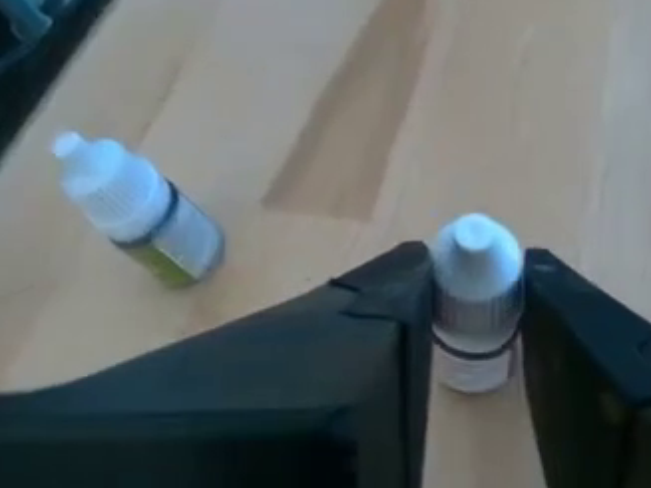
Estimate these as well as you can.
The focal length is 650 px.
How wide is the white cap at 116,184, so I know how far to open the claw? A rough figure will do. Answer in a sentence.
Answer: The white cap at 116,184 measures 15 millimeters across.
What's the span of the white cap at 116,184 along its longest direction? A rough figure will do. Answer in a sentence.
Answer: The longest measurement of the white cap at 116,184 is around 27 millimeters.
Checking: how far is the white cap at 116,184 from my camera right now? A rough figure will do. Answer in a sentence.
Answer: From the lens, the white cap at 116,184 is about 133 millimeters away.
